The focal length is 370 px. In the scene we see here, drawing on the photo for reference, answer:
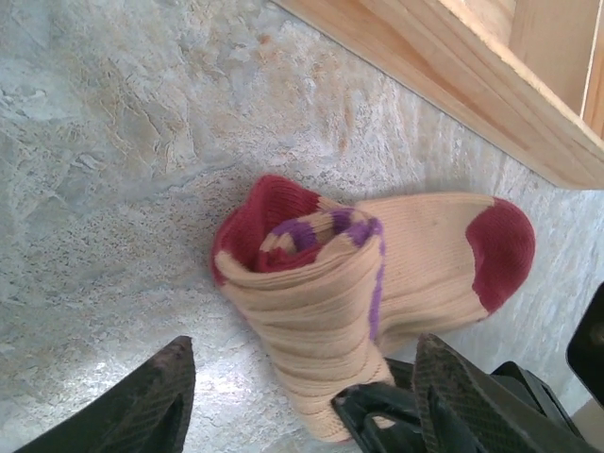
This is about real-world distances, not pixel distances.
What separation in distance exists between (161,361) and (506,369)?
0.166 m

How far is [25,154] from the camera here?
0.349 ft

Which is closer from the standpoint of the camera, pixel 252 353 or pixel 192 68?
pixel 192 68

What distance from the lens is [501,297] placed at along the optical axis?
209 mm

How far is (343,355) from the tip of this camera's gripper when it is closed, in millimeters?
38

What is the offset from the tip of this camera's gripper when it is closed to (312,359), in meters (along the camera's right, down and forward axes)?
(0.003, 0.013, 0.035)

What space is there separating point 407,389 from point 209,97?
0.442 feet

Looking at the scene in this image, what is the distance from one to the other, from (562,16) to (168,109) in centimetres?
22.5

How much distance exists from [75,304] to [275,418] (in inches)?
3.74

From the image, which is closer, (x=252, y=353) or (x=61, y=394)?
(x=61, y=394)

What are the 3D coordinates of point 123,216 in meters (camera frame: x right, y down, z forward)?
(-0.059, -0.004, 0.122)

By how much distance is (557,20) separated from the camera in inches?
8.28

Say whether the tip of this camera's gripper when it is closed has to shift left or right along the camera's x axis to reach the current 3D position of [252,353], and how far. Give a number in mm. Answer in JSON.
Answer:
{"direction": "left", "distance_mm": 21}

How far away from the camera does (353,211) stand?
0.136 metres

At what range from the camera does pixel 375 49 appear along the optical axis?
0.528 ft

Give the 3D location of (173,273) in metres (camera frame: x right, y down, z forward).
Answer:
(-0.046, 0.016, 0.132)

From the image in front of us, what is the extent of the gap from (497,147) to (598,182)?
89 mm

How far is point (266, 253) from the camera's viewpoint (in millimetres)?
134

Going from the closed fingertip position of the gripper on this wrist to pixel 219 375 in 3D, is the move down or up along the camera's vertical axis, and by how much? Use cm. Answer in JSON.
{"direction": "down", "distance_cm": 2.5}

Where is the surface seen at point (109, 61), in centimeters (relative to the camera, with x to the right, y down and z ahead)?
(-6.1, -5.3, 11.6)

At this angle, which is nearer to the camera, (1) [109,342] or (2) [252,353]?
(1) [109,342]

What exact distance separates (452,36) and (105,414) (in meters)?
0.160

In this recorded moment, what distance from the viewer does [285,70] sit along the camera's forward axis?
15.1 centimetres

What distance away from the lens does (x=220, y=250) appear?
0.424 feet

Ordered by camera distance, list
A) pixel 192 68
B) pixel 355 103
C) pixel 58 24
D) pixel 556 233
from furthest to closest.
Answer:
pixel 556 233 > pixel 355 103 > pixel 192 68 > pixel 58 24

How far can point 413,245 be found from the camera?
7.26 inches

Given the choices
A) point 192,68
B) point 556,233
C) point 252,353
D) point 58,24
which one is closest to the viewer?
point 58,24
